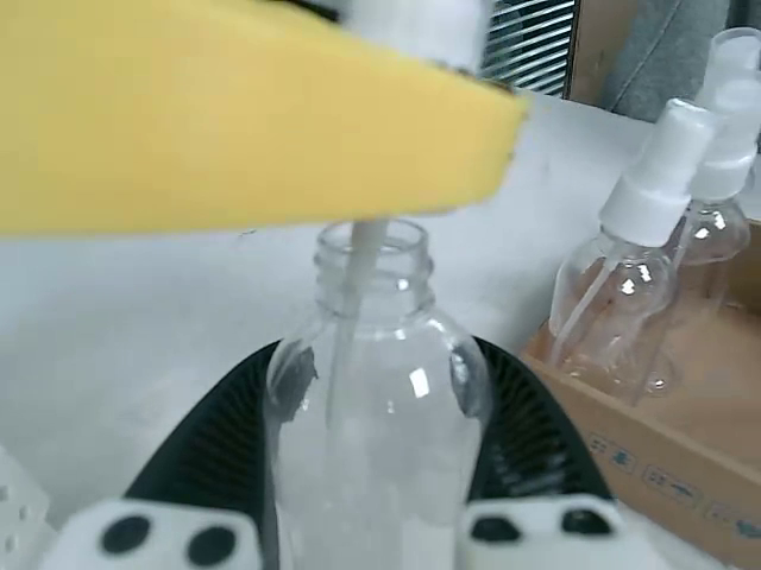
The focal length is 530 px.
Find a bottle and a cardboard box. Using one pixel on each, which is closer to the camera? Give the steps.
Bottle: pixel (373, 436), depth ≈ 10.5 cm
Cardboard box: pixel (678, 456), depth ≈ 19.9 cm
Compare the depths: 10.5 < 19.9
Answer: bottle
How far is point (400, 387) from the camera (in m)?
0.103
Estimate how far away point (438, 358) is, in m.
0.105
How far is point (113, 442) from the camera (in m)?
0.272
